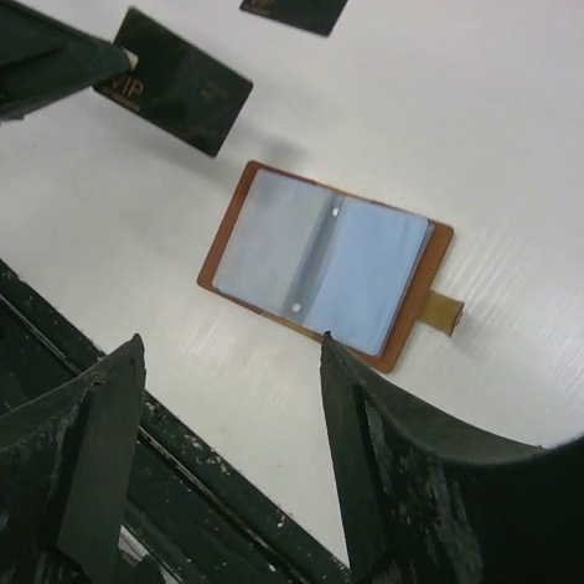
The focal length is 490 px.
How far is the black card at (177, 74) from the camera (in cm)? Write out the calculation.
Real size ≈ 5.1 cm
Edges: (150, 121), (194, 46)
Apparent size = √((194 − 150)² + (121 − 46)²) = 87 px
Distance = focal length × real size / apparent size = 490 × 5.1 / 87 = 28.7 cm
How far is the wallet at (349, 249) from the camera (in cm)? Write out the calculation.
Real size ≈ 10.0 cm
Edges: (311, 336), (371, 201)
Apparent size = √((371 − 311)² + (336 − 201)²) = 148 px
Distance = focal length × real size / apparent size = 490 × 10.0 / 148 = 33.1 cm
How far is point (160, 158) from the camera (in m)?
0.407
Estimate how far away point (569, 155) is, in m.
0.297
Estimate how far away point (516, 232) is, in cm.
30.3
